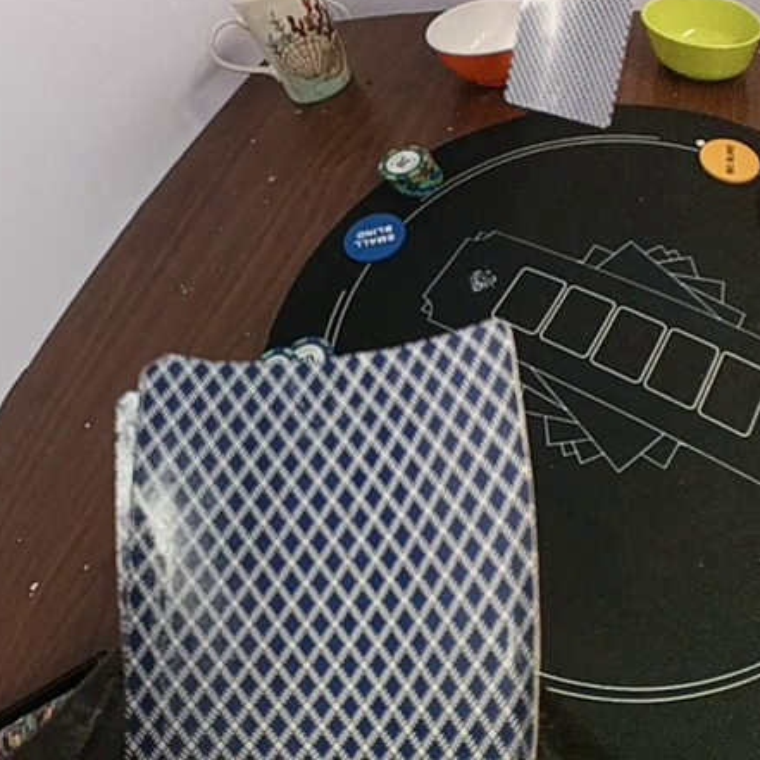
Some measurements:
Operator: Using only one horizontal arrow key, which one, right or left, walks a crosshair from the orange round button seen at (729, 161) onto the blue button seen at (378, 235)?
A. right
B. left
Robot: B
Operator: From the camera's view, a person staring at the orange round button seen at (729, 161) hears 'look at the blue button seen at (378, 235)'. Which way do they turn, right or left?
A. left
B. right
Robot: A
